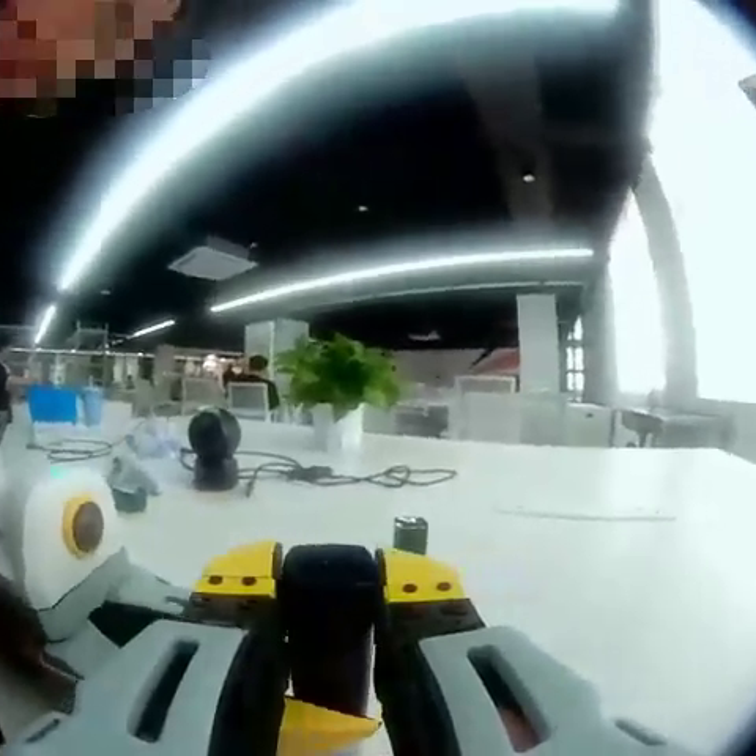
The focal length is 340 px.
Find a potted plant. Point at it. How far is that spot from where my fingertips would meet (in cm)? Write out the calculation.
Where the fingertips would meet: at (371, 525), depth ≈ 12.8 cm
Potted plant: at (339, 377), depth ≈ 85.0 cm
Forward = object depth - fingertip depth = 85.0 - 12.8 = 72.2 cm
Right of the fingertips ≈ -2.1 cm
Down from the fingertips ≈ -8.5 cm
Total distance = sqrt(forward^2 + right^2 + down^2) = sqrt(72.2^2 + (-2.1)^2 + (-8.5)^2) = 72.7 cm
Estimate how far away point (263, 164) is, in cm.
219.5
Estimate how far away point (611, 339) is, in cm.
299.2
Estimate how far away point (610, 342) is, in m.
3.060
